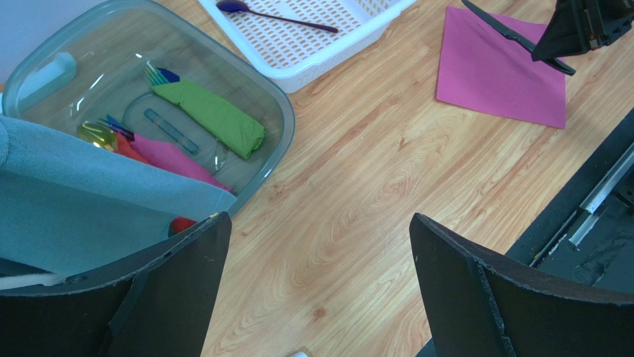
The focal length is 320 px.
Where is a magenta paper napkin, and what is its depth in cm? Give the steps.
Location: (494, 82)
Endpoints: (440, 54), (564, 78)
Span in the image = √((564 - 440)² + (78 - 54)²) = 126 px
Actual span ≈ 20.3 cm
Distance from the camera = focal length × actual span / span in the image = 320 × 20.3 / 126 = 51.6 cm
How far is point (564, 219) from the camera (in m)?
0.446
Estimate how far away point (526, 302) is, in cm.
6.5
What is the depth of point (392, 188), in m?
0.455
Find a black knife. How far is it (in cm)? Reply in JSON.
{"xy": [507, 32], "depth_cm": 52.6}
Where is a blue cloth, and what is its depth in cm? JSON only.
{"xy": [91, 204], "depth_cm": 21.0}
